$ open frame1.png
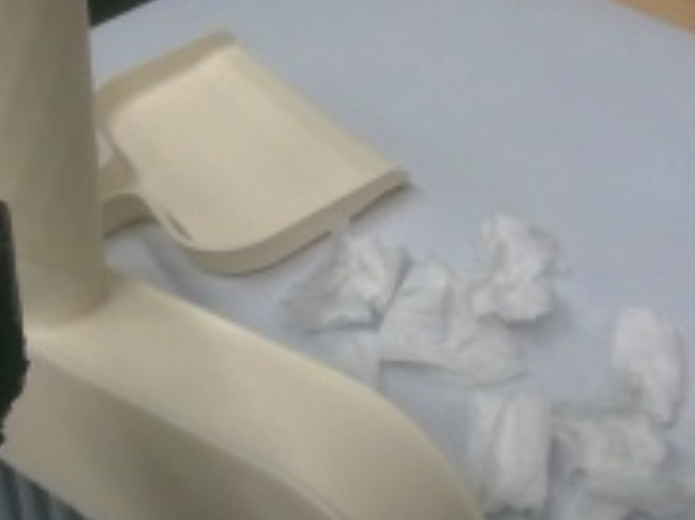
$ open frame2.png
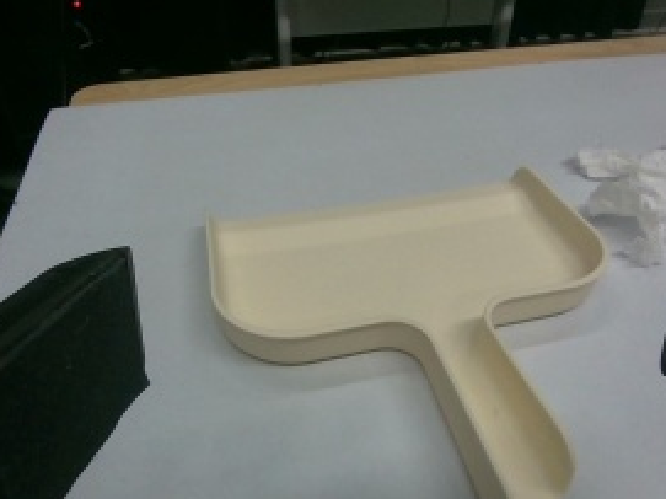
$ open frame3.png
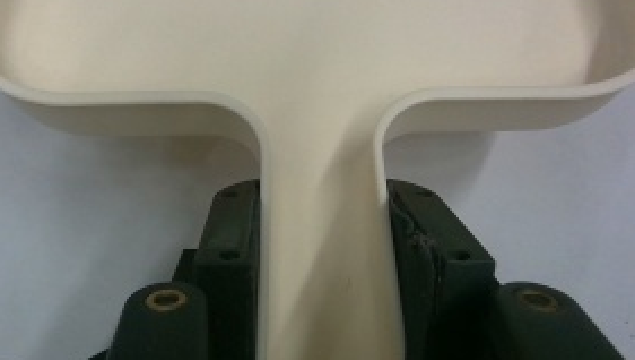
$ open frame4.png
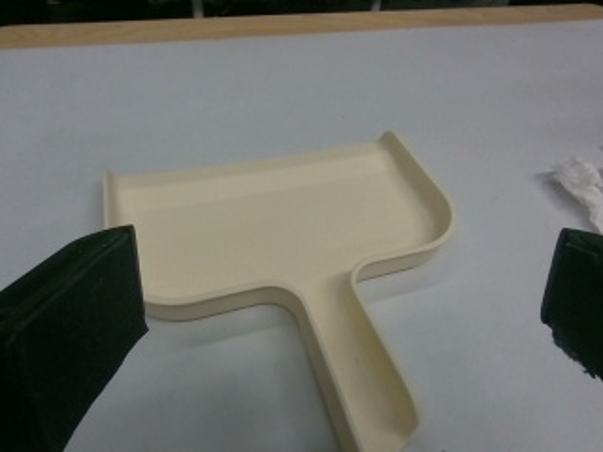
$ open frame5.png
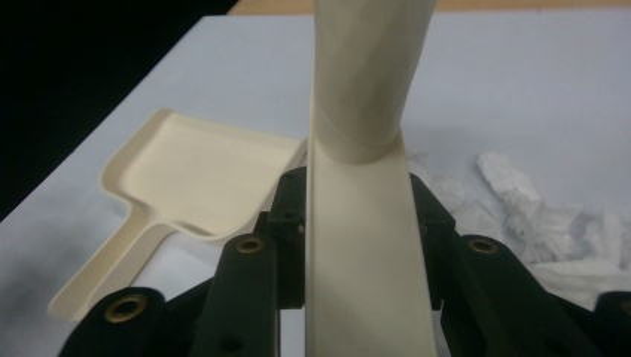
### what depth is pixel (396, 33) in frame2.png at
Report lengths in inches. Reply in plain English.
The distance from the camera to pixel (396, 33) in frame2.png is 68.5 in.

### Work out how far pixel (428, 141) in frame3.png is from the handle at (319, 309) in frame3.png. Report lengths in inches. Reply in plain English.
Going straight from pixel (428, 141) in frame3.png to the handle at (319, 309) in frame3.png covers 3.7 in.

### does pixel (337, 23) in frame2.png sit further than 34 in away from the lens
Yes.

